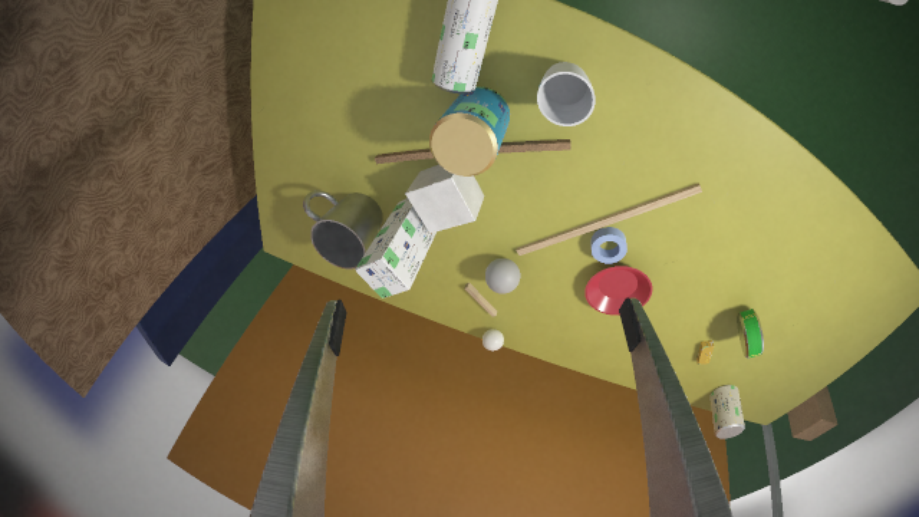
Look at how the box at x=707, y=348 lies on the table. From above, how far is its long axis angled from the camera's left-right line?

72°.

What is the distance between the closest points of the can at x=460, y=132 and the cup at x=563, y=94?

5 centimetres.

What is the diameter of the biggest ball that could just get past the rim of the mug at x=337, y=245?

9 centimetres.

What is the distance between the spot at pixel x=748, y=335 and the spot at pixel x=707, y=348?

12 centimetres.

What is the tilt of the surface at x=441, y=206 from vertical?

90°.

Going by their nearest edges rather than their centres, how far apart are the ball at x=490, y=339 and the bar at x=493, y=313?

4 centimetres.

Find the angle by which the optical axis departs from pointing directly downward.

44°.

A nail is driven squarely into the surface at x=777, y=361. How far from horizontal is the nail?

90°.

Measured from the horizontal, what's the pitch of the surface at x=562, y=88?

0°.

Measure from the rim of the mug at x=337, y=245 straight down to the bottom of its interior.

9 centimetres.

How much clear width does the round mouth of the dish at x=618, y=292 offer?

11 centimetres.

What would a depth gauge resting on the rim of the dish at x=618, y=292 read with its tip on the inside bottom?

2 centimetres.

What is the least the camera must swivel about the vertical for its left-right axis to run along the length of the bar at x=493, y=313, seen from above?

49°.

